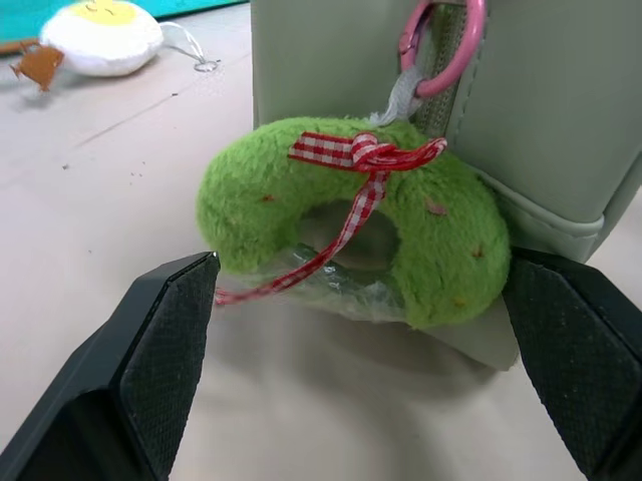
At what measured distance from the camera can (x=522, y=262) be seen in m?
0.088

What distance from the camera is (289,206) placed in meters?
0.100

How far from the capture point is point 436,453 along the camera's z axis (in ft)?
0.368

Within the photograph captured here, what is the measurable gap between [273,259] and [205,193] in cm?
2.5

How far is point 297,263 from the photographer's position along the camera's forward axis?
0.106 meters

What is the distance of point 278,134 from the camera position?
95 millimetres

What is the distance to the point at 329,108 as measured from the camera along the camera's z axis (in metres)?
0.099

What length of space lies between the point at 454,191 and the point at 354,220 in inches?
0.90

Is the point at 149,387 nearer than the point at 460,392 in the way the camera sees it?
Yes

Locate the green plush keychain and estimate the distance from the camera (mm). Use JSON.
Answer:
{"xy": [353, 221], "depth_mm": 91}

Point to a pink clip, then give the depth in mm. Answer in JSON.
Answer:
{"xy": [442, 52], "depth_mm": 81}

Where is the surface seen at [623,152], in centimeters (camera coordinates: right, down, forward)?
(5.8, -1.7, 7.5)

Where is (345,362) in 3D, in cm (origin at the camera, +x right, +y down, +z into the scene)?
(0.8, 4.1, 13.2)

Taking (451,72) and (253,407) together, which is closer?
(451,72)

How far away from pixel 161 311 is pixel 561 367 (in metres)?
0.075

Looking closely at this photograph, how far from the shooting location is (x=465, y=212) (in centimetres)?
8.6

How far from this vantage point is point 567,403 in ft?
0.238

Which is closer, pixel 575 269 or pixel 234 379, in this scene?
pixel 575 269

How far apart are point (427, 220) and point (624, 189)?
4.0cm
